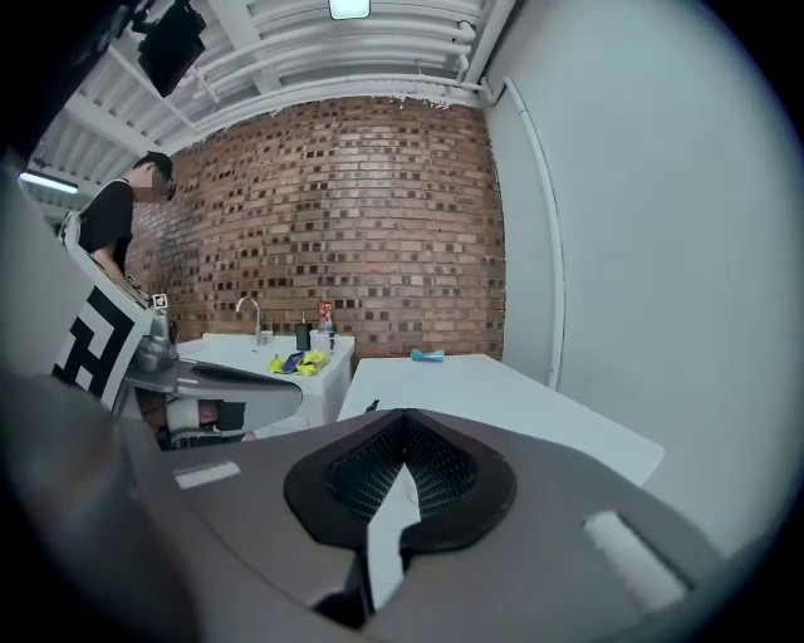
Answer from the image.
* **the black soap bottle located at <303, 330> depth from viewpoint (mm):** 838
